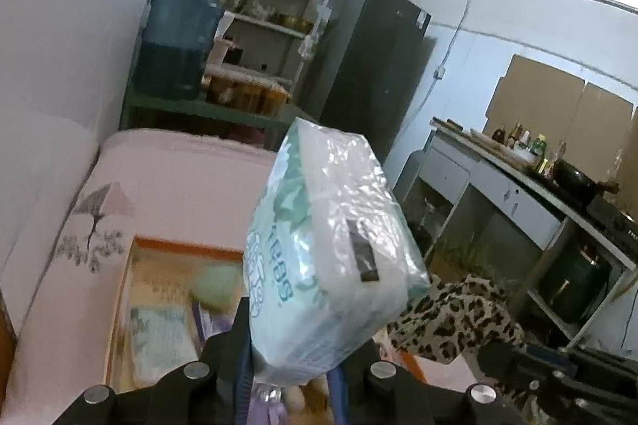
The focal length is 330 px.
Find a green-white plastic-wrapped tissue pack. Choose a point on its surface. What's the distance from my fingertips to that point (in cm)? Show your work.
Where the fingertips would meet: at (290, 307), depth ≈ 13.1 cm
Green-white plastic-wrapped tissue pack: at (329, 253), depth ≈ 6.0 cm
Ahead = object depth − fingertip depth = 6.0 − 13.1 = -7.1 cm
Right of the fingertips ≈ 0.7 cm
Down from the fingertips ≈ -2.9 cm
Total distance = √(ahead² + right² + down²) = √((-7.1)² + 0.7² + (-2.9)²) = 7.7 cm
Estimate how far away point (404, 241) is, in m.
0.067
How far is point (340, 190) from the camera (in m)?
0.070
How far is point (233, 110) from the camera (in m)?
1.118
